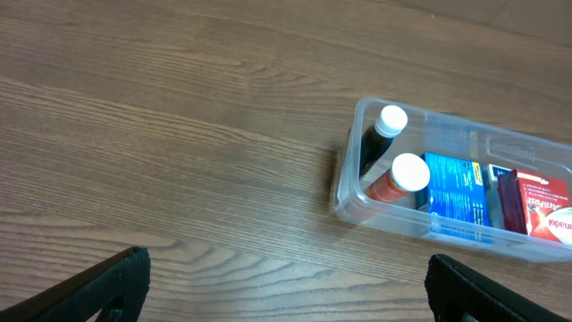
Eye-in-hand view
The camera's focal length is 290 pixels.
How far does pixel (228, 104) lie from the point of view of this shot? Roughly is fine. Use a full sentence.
The distance between the lens and pixel (228, 104) is 42 centimeters.
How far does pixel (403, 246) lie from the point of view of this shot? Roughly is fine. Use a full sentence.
The depth at pixel (403, 246) is 37 centimeters.
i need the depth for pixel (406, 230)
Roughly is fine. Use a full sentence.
Looking through the camera, pixel (406, 230) is about 34 centimeters away.
